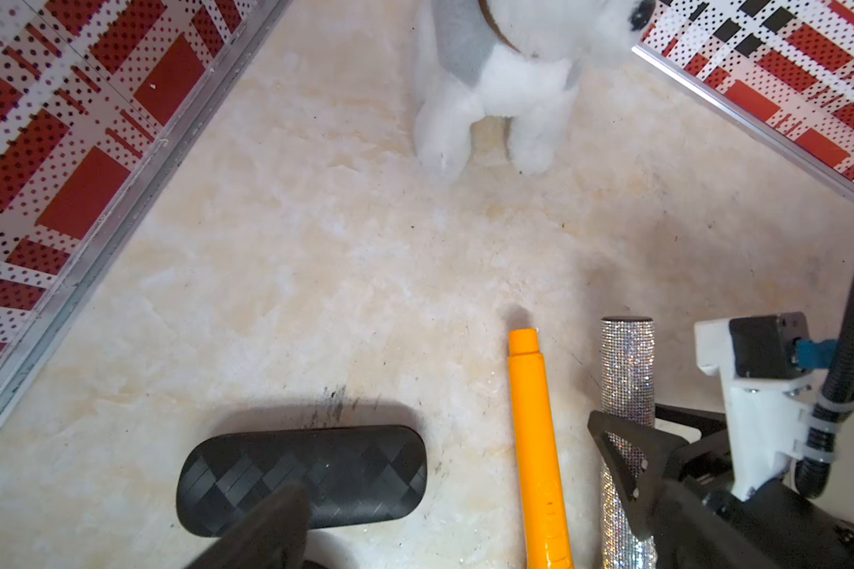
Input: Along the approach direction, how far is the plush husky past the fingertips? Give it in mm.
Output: 198 millimeters
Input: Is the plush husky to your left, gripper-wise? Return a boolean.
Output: False
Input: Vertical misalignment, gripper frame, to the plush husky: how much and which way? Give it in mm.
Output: Up by 120 millimeters
